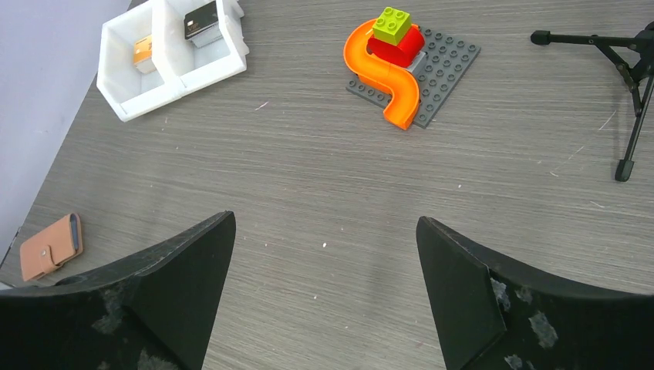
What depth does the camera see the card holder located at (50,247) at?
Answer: 536 mm
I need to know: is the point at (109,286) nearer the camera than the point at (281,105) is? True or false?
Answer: True
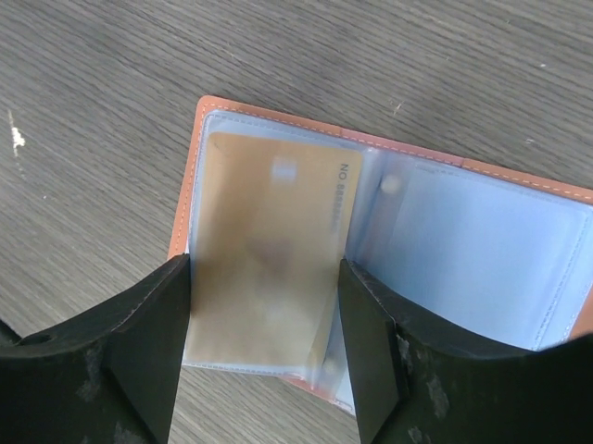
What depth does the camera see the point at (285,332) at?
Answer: 151 mm
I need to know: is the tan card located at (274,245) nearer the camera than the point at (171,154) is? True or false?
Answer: True
